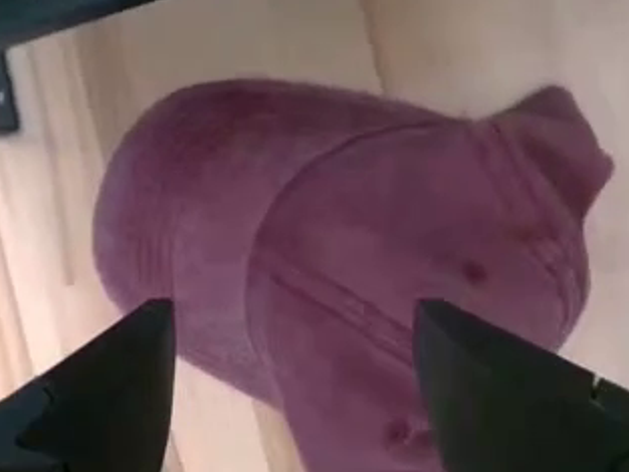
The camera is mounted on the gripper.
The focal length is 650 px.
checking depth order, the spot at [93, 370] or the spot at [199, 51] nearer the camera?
spot at [93, 370]
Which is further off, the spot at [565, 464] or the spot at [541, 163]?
spot at [541, 163]
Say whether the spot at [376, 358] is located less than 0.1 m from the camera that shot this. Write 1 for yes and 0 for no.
0
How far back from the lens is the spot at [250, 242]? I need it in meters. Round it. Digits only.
0.25
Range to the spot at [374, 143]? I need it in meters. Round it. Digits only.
0.25
